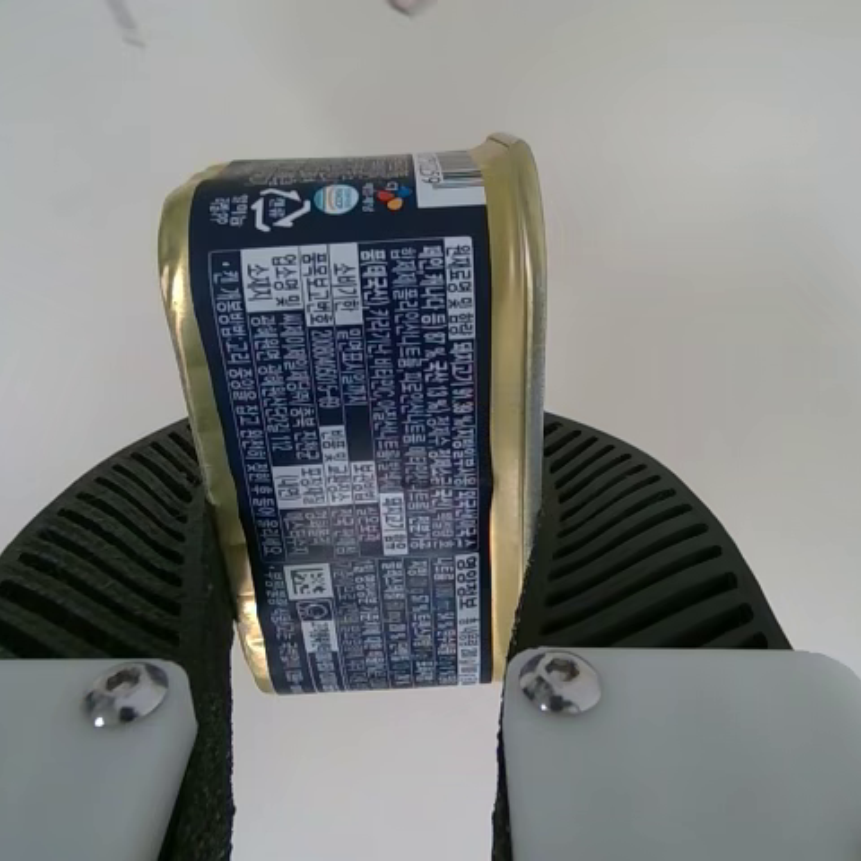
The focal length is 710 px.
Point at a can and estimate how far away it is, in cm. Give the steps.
Pixel: (356, 300)
Edge pixels: (195, 439), (543, 403)
Size in the image = √((543 − 195)² + (439 − 403)²) = 350 px
Real size ≈ 4.7 cm
Depth = focal length × real size / size in the image = 710 × 4.7 / 350 = 9.5 cm
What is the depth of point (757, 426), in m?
0.25
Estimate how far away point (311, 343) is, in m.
0.09
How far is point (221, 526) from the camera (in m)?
0.10
